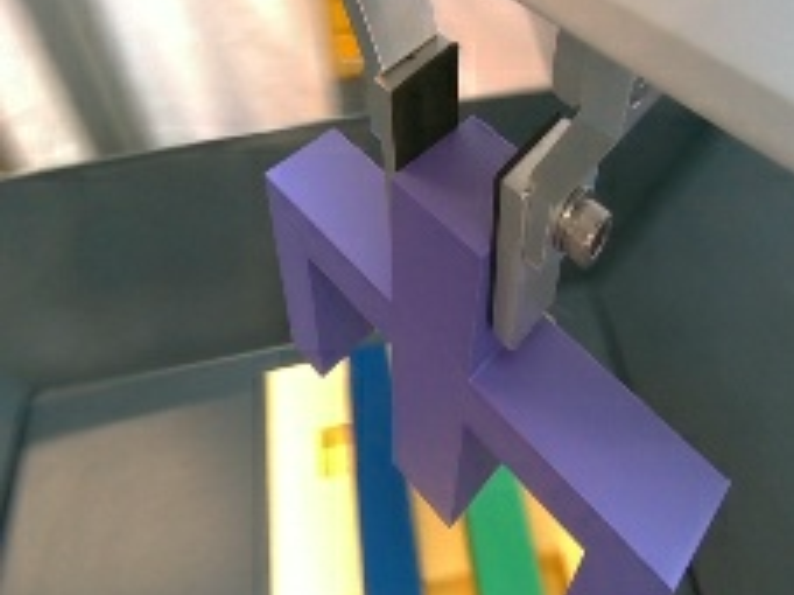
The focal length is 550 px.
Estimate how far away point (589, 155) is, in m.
0.109
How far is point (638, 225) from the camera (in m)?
0.509
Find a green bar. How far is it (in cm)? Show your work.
Position in the image: (505, 561)
Edge pixels: (480, 589), (539, 579)
Apparent size = √((539 - 480)² + (589 - 579)²) = 60 px
Actual size ≈ 3.6 cm
Depth = focal length × actual size / apparent size = 550 × 3.6 / 60 = 33.0 cm
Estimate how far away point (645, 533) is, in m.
0.132
